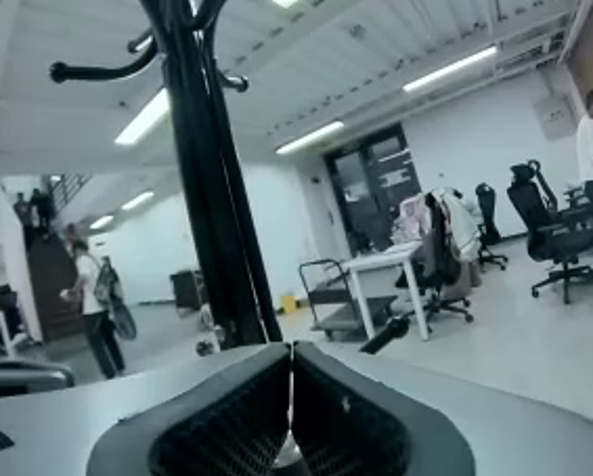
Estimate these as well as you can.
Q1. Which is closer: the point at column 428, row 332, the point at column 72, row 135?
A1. point at column 428, row 332

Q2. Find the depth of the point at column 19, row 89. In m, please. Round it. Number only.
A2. 2.0

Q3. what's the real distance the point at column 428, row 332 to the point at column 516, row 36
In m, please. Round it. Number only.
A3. 3.9

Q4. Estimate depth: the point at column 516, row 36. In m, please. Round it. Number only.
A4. 3.2

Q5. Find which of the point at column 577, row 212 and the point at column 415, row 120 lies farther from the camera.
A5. point at column 415, row 120

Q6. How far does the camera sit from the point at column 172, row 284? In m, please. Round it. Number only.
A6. 5.1

